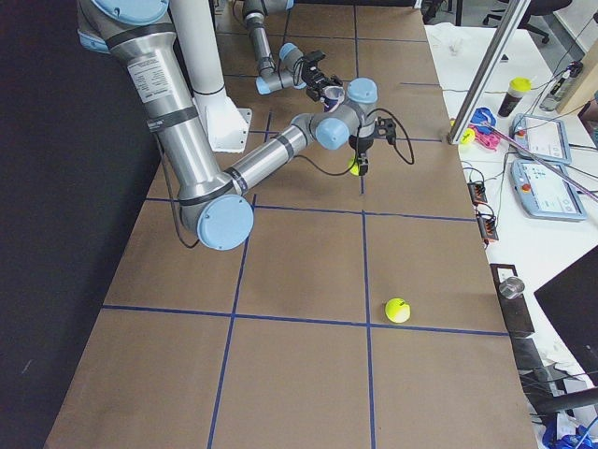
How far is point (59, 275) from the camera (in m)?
0.966
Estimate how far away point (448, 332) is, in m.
0.997
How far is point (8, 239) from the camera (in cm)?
77.2
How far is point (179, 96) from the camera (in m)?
0.613
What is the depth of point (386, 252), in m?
1.149
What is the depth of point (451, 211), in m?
1.244
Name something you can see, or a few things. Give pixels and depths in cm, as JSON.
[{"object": "dark bottle yellow lid", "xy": [518, 86], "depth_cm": 155.9}, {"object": "aluminium frame post", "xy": [459, 127], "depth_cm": 136.3}, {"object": "yellow ball among toys", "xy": [469, 136], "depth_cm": 154.5}, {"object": "silver metal knob", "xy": [512, 287], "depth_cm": 108.7}, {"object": "orange black connector board", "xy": [486, 218], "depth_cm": 129.7}, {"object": "pink and blue toy pile", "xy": [483, 120], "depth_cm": 167.1}]
